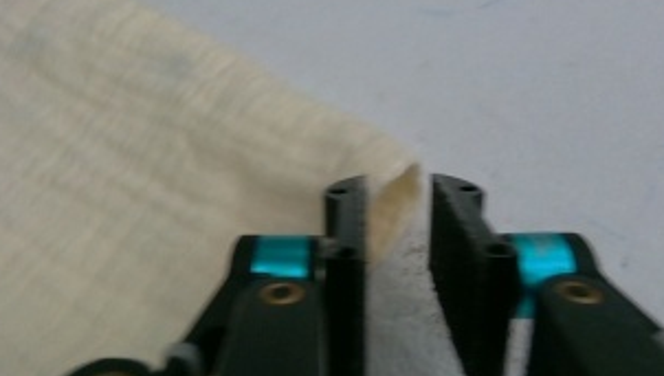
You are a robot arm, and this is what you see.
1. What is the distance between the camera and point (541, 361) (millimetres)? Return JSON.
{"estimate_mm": 64}
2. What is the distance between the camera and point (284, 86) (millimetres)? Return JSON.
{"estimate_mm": 137}
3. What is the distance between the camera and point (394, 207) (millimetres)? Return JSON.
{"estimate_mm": 113}
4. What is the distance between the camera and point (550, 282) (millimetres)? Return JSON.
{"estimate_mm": 68}
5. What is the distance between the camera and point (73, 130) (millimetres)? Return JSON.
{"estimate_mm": 144}
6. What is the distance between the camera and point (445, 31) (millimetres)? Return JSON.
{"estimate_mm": 176}
